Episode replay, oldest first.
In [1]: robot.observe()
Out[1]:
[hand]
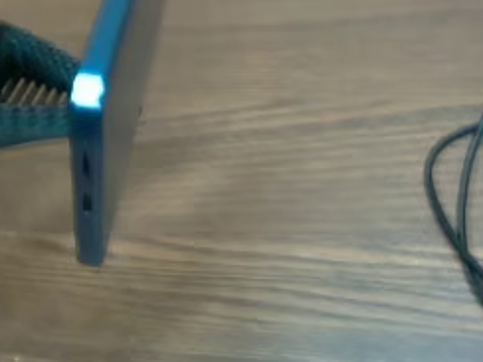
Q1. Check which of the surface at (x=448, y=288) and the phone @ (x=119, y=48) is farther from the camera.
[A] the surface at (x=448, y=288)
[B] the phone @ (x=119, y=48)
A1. [A] the surface at (x=448, y=288)

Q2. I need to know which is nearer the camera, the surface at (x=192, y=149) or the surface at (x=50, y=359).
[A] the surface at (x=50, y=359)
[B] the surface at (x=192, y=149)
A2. [A] the surface at (x=50, y=359)

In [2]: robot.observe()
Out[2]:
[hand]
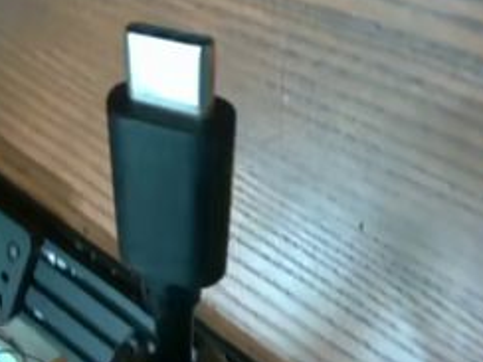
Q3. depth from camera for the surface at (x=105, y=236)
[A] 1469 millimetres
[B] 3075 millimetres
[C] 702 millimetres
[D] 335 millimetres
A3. [D] 335 millimetres

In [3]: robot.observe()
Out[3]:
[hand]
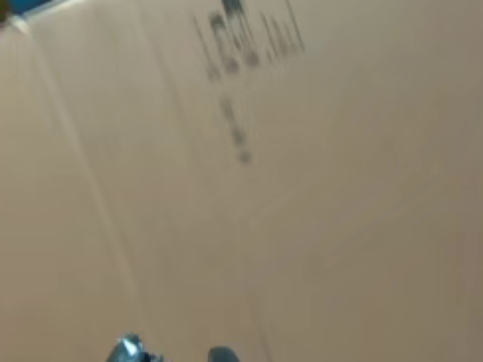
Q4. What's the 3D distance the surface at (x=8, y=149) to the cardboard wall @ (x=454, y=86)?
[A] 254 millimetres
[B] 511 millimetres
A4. [B] 511 millimetres

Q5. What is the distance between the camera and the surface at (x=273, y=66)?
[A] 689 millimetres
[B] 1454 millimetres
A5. [A] 689 millimetres

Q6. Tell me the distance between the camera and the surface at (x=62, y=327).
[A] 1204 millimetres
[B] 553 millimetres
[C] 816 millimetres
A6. [C] 816 millimetres

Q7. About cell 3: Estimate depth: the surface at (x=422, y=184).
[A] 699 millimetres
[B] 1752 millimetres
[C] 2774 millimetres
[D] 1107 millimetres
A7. [A] 699 millimetres

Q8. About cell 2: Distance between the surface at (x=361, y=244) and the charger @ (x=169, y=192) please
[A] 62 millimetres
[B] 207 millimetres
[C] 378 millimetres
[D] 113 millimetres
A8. [B] 207 millimetres

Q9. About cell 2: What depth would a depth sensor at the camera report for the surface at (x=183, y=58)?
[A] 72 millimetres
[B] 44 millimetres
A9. [A] 72 millimetres

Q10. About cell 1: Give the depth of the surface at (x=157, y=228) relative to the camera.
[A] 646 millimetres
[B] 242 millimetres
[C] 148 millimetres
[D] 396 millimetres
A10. [D] 396 millimetres

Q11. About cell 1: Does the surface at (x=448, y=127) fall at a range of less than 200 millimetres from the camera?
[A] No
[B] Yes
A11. [A] No

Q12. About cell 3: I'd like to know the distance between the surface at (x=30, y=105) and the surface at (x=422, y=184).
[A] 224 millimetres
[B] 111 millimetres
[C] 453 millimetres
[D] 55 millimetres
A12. [C] 453 millimetres

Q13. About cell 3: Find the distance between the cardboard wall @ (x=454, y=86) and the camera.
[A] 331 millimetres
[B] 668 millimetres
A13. [B] 668 millimetres

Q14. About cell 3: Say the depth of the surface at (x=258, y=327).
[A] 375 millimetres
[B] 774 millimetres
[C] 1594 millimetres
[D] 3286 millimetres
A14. [B] 774 millimetres

